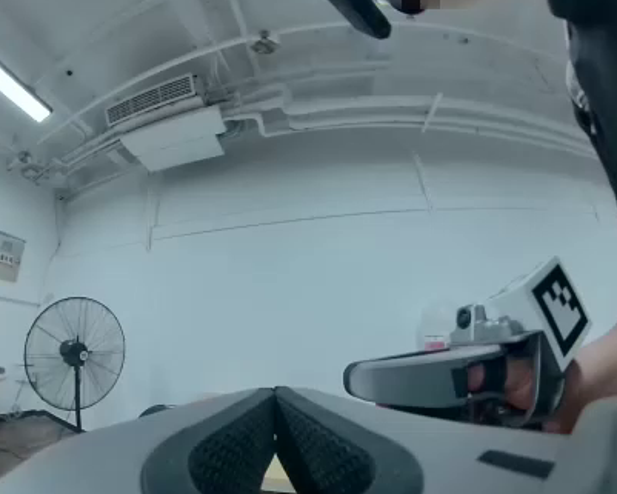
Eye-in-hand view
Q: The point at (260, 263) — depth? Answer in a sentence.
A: It's 1.93m away.
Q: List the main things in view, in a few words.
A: Fan, grippers, hand, ceiling light, pipes, air-conditioning unit, black-and-white marker
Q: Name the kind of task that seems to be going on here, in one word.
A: Manipulation
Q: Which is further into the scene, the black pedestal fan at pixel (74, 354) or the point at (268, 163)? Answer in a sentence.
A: The more distant is the point at (268, 163).
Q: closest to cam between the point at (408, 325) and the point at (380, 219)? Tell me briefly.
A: The point at (408, 325), by the look of it.
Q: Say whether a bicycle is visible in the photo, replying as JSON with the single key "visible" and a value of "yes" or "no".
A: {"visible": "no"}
